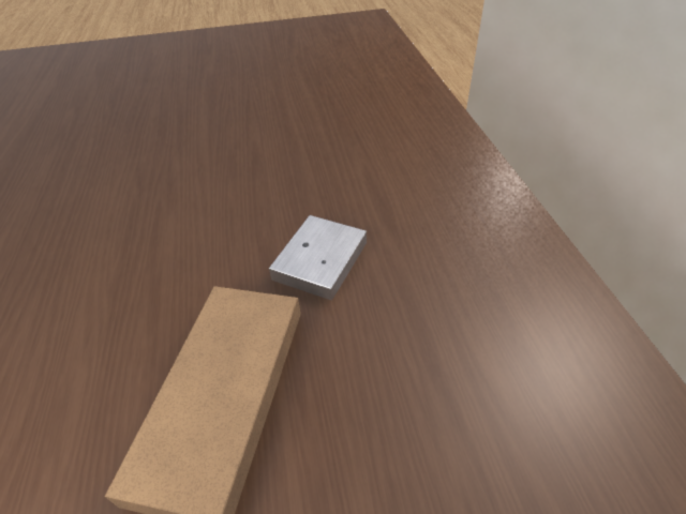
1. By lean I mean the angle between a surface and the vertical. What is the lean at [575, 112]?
0°
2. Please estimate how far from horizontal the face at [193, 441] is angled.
0°
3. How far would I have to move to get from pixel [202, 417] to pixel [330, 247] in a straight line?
20.6 centimetres
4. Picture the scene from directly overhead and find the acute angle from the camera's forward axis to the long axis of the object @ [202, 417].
14°
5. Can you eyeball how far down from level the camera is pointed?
46°
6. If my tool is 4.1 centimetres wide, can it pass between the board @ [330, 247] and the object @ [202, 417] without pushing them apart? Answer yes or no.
no
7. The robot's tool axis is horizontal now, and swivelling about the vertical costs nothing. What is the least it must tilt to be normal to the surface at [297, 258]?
90°
